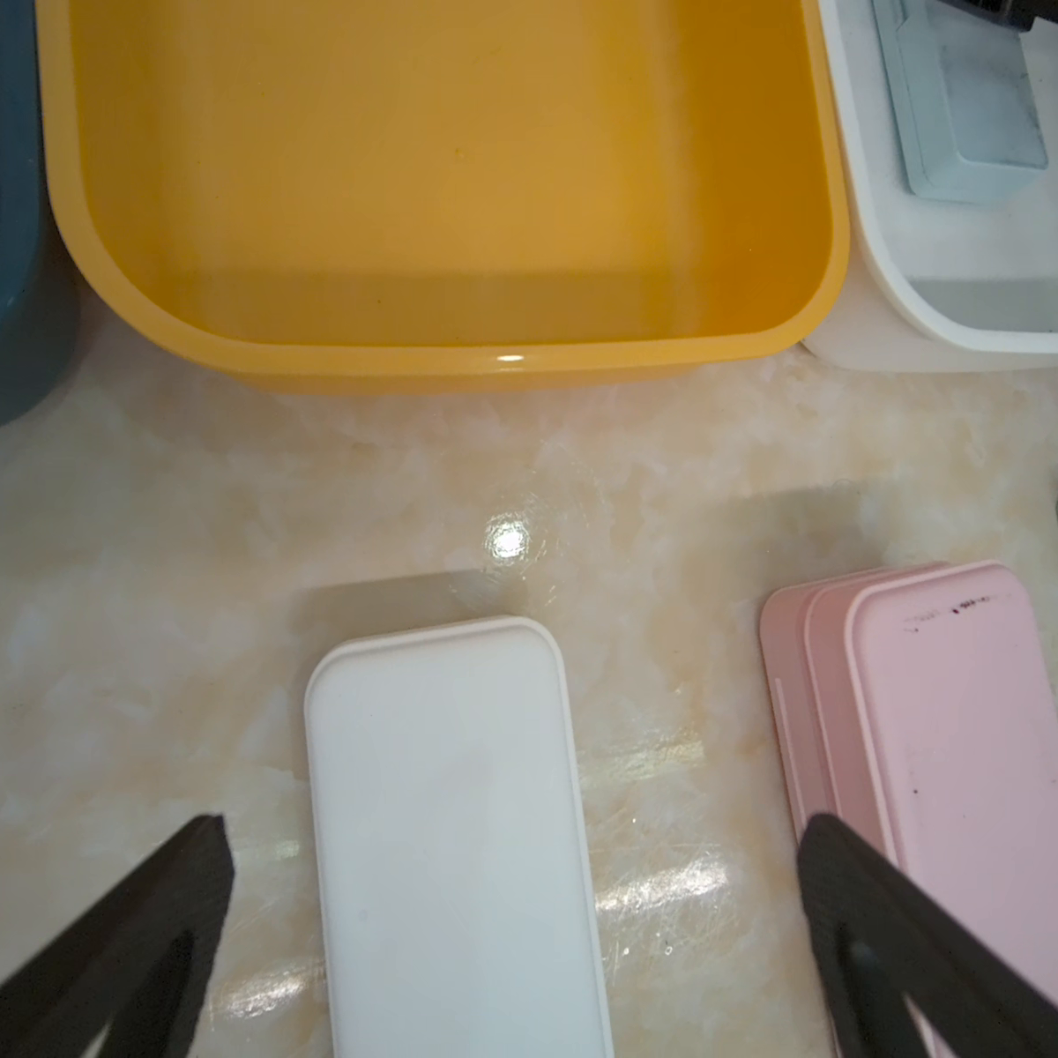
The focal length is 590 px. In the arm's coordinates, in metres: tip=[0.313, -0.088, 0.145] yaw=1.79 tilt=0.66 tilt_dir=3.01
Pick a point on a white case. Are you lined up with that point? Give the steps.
White case: at (450, 825)
Going straight down, the gripper lands at: (439, 727)
Offset right in the picture ≈ 0.004 m
Offset up in the picture ≈ -0.029 m
Picture right, in the arm's axes = (cos(yaw), sin(yaw)) = (cos(1.79), sin(1.79)) = (-0.217, 0.976)
Picture up, in the arm's axes = (-sin(yaw), cos(yaw)) = (-0.976, -0.217)
Move = offset right * picture right + offset up * picture up = 0.004 * (-0.217, 0.976) + (-0.029) * (-0.976, -0.217) = (0.027, 0.010) m
New position = tip + move = (0.313, -0.088) + (0.027, 0.010) = (0.340, -0.078) m
Distance to move = sqrt(0.027^2 + 0.010^2) = 0.029 m
Lined up (within 0.02 m)? 0.029 >= 0.02, so no
